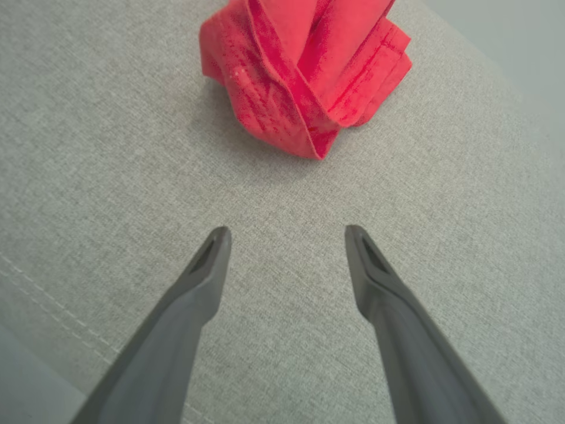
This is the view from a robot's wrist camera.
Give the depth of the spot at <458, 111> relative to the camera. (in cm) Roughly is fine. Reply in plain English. Approximately 25 centimeters.
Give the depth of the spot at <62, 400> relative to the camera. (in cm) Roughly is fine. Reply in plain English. Approximately 12 centimeters.
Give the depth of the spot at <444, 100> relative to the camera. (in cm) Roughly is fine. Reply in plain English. Approximately 24 centimeters.
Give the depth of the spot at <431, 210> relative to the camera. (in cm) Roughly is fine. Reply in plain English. Approximately 19 centimeters.
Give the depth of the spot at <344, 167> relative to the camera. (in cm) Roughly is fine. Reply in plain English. Approximately 18 centimeters.
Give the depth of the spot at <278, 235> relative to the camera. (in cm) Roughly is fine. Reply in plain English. Approximately 15 centimeters.
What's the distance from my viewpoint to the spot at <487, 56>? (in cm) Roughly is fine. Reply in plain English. Somewhere near 34 centimeters.
